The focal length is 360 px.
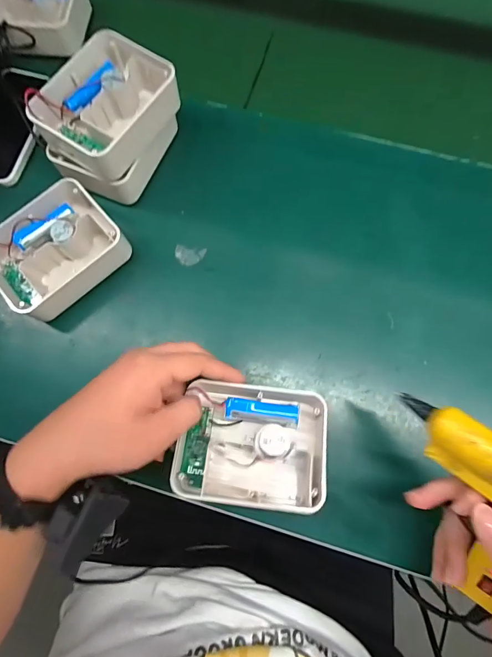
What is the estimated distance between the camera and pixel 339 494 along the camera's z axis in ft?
1.161

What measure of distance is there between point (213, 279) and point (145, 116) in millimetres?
172

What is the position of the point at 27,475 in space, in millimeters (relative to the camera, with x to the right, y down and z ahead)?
(-154, 104, 254)

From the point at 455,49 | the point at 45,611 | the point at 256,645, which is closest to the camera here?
the point at 256,645

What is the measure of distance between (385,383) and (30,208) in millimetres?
405

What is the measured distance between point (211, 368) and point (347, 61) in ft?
1.743

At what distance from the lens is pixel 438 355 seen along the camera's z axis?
372mm

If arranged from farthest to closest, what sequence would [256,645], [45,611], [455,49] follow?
[455,49] → [45,611] → [256,645]

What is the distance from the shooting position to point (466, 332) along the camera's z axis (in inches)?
15.08

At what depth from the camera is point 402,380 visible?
0.364 m

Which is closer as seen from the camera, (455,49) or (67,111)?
(67,111)

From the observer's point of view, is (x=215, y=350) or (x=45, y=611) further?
(x=45, y=611)

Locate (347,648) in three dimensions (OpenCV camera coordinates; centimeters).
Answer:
(10.7, 33.5, 37.7)

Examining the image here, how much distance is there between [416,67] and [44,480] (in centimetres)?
67.8

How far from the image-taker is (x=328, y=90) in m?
0.561

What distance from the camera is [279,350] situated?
14.94 inches

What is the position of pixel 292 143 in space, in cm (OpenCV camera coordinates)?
(6.0, -23.7, 46.1)

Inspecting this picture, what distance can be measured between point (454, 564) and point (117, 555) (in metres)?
0.375

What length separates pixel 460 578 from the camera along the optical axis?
26.4 centimetres

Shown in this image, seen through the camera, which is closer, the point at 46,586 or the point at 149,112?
the point at 149,112

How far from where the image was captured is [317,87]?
562 mm

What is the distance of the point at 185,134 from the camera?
0.438 meters

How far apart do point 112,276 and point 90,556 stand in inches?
13.08
